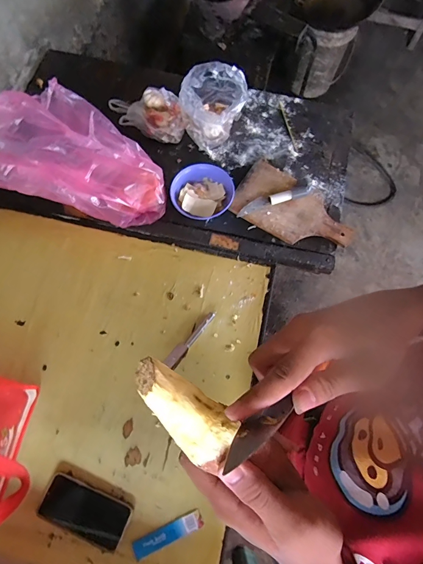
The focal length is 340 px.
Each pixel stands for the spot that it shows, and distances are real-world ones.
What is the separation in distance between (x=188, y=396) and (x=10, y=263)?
74.1 cm

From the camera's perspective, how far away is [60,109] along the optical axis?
72.7 centimetres

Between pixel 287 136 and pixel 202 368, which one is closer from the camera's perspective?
pixel 202 368

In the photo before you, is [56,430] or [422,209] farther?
[422,209]

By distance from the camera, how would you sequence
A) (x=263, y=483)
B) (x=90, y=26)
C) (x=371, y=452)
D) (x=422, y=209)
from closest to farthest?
(x=263, y=483) < (x=371, y=452) < (x=90, y=26) < (x=422, y=209)

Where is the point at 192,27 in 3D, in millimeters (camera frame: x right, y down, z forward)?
(-78, -1036, 1386)

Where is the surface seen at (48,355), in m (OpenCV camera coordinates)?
(-0.350, 0.158, 0.733)

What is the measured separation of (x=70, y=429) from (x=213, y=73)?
2.807 ft

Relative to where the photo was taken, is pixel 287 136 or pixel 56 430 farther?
pixel 287 136

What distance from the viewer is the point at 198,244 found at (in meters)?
0.822

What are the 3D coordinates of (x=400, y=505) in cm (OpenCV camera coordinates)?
(14.4, 17.1, 26.0)

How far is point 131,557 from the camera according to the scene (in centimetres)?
61.1

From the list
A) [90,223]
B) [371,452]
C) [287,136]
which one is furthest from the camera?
[287,136]

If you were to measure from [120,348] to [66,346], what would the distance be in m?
0.118

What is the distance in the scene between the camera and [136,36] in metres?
1.471

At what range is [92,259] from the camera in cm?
81.2

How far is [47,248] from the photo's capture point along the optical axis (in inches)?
32.11

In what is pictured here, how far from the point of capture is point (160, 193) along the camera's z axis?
78.3 cm

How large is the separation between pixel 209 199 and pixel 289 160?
25.1 centimetres

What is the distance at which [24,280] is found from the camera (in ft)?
2.597

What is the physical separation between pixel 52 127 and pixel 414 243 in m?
1.596

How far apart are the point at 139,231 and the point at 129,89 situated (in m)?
0.509

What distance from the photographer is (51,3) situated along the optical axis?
0.978m
